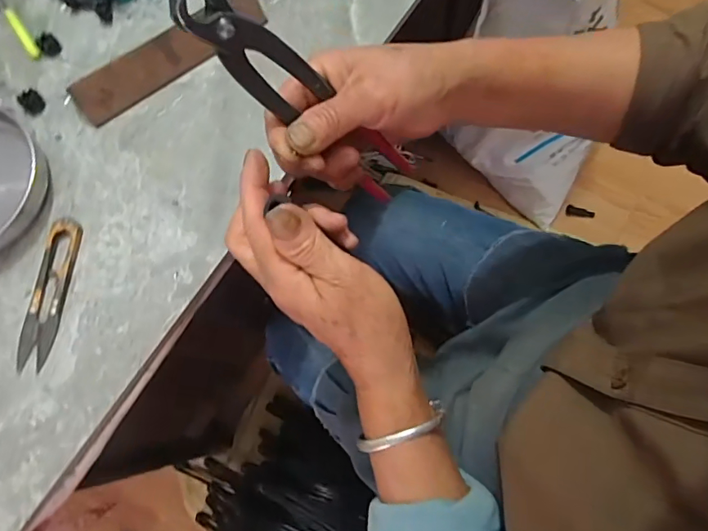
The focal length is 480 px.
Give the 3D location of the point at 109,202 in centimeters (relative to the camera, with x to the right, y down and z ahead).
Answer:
(-20.2, -5.2, 39.6)

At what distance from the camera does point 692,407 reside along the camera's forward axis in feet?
0.745

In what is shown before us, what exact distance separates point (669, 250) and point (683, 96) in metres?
0.127

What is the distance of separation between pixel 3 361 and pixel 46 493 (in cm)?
10.4

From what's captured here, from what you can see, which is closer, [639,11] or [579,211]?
[579,211]

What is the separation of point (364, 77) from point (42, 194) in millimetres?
301

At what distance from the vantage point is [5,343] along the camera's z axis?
14.42 inches

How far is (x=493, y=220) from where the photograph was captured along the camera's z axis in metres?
0.584

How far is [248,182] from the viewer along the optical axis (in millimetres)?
277

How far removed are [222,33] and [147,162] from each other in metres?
0.204

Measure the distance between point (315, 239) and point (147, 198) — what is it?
0.208m

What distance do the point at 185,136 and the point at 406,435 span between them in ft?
1.000

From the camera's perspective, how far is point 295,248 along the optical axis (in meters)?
0.261

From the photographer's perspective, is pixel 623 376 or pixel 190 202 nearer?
pixel 623 376

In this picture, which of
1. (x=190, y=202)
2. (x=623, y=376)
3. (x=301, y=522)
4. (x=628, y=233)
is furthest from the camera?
(x=628, y=233)

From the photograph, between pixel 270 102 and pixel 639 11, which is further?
pixel 639 11

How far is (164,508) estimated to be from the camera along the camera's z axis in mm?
1049

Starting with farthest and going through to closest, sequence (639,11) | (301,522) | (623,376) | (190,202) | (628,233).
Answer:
1. (639,11)
2. (628,233)
3. (301,522)
4. (190,202)
5. (623,376)

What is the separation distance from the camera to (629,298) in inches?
11.36

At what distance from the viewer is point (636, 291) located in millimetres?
285

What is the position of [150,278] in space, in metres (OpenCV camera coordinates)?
(-0.159, 0.011, 0.375)

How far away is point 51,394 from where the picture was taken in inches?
13.95

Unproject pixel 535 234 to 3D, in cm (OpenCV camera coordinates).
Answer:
(21.0, -3.6, 55.6)
